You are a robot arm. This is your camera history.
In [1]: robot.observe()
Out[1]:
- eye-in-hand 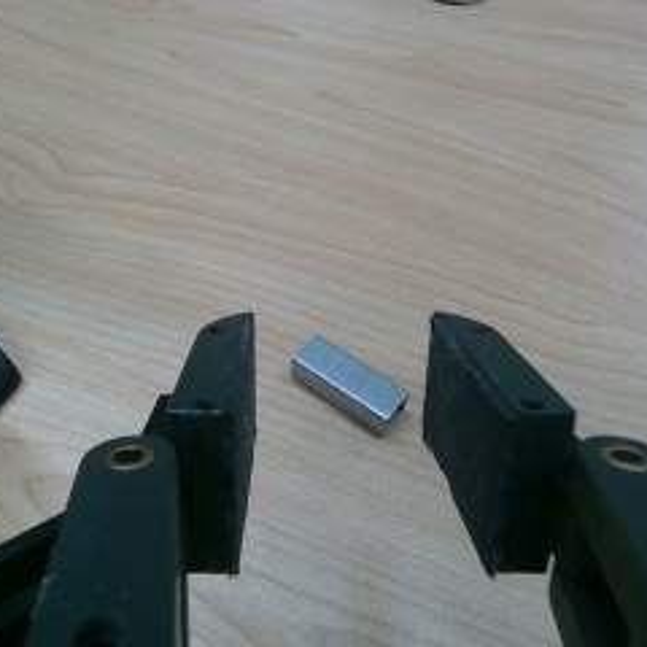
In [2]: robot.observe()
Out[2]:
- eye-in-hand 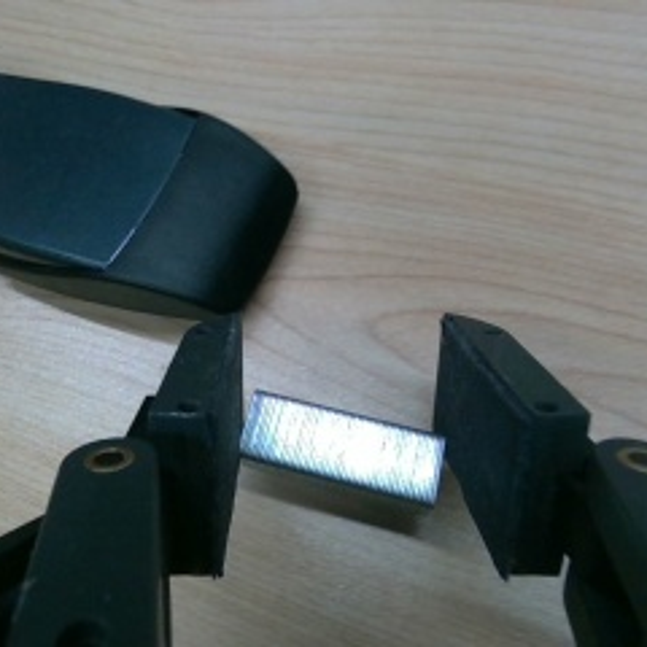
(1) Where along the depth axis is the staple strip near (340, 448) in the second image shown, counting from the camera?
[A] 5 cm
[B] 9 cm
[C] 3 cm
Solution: B
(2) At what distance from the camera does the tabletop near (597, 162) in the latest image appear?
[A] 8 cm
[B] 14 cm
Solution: B
